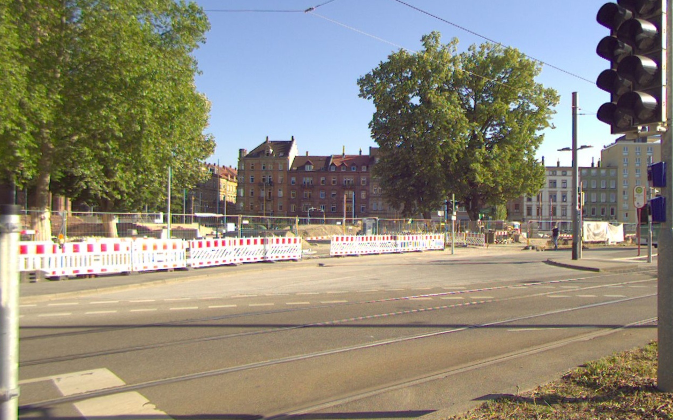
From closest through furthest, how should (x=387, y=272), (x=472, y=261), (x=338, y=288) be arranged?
(x=338, y=288) → (x=387, y=272) → (x=472, y=261)

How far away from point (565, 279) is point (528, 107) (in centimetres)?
4949

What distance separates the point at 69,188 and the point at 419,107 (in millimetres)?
45473

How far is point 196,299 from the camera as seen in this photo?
10.6 meters

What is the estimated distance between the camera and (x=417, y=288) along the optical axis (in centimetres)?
1161

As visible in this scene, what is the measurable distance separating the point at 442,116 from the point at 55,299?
135 ft

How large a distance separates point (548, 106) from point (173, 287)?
54992 millimetres

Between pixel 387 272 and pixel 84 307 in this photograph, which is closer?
pixel 84 307

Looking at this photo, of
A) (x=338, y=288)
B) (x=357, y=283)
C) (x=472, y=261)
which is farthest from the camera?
(x=472, y=261)

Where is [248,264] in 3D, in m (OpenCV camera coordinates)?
(-3.12, 1.91, 19.51)

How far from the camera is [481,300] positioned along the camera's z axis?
9900 mm

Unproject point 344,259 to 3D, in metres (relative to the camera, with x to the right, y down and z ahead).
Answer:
(0.43, 2.16, 24.08)

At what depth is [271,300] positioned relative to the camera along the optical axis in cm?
1005

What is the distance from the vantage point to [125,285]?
13812 millimetres

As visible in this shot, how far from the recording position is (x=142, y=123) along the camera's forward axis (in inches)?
1224

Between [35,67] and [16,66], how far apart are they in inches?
98.3

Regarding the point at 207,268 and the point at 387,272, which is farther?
the point at 207,268

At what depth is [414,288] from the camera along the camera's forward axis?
11678mm

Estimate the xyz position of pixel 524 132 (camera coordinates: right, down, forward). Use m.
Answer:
(20.13, -7.94, 54.66)

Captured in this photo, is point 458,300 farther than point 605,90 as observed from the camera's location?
Yes

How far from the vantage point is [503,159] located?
167 ft

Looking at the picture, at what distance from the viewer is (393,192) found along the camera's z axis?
5440 cm

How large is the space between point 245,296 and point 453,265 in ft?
33.0
